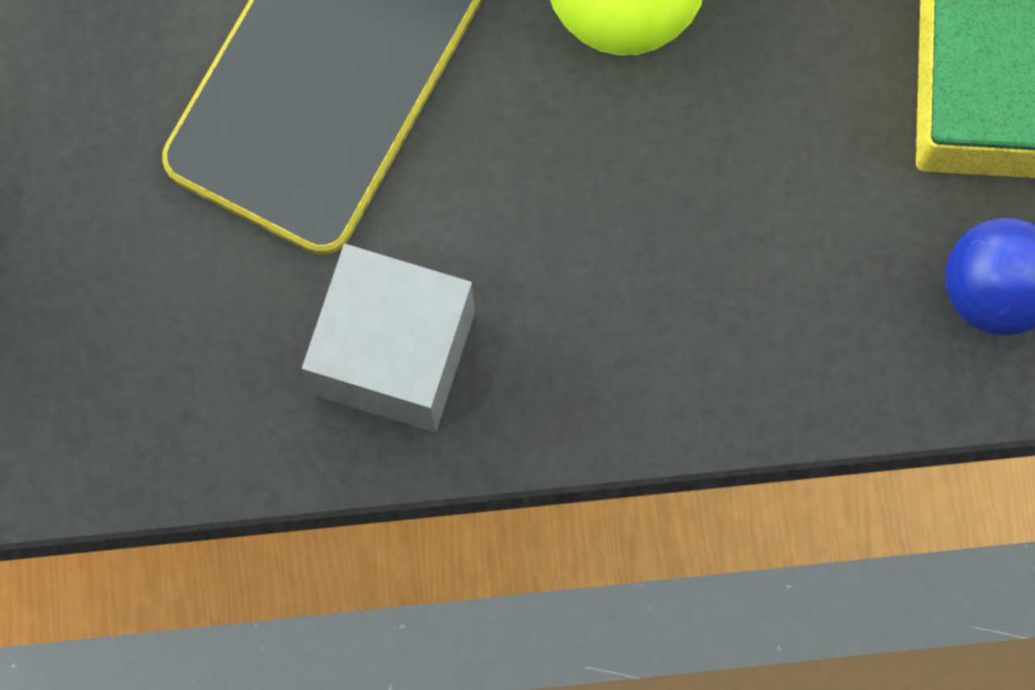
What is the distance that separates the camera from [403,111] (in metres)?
0.883

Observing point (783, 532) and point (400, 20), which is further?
point (783, 532)

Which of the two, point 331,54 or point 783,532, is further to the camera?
point 783,532

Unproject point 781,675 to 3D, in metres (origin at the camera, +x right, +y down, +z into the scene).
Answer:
(0.059, 0.074, 0.526)

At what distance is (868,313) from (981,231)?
0.055 metres

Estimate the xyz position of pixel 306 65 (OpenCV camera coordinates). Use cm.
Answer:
(-8.0, -10.6, 88.7)

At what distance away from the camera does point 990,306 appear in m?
0.838

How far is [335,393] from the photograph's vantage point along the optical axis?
84.9 centimetres

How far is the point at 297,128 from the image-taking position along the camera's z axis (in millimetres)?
882

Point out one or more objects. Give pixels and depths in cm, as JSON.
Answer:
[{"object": "cube", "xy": [390, 338], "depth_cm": 82.4}]

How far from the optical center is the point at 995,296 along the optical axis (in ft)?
2.742

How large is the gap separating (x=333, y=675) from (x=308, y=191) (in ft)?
1.339

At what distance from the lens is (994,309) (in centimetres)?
83.8

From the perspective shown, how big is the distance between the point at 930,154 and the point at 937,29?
4.6cm

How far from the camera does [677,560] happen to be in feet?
5.860

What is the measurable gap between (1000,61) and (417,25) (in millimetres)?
218

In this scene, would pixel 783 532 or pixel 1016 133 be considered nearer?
pixel 1016 133

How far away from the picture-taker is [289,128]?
0.882 meters
